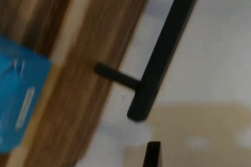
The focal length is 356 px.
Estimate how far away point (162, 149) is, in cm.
35.3
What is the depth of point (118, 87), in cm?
36.5
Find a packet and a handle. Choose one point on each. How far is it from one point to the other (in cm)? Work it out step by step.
Packet: at (8, 95), depth ≈ 19.4 cm
Handle: at (171, 29), depth ≈ 28.0 cm
Difference in the image plane ≈ 10.0 cm
Depth difference = 28.0 - 19.4 = 8.6 cm
Total distance = sqrt(difference in the image plane^2 + depth difference^2) = sqrt(10.0^2 + 8.6^2) = 13.2 cm
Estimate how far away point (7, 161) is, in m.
0.250
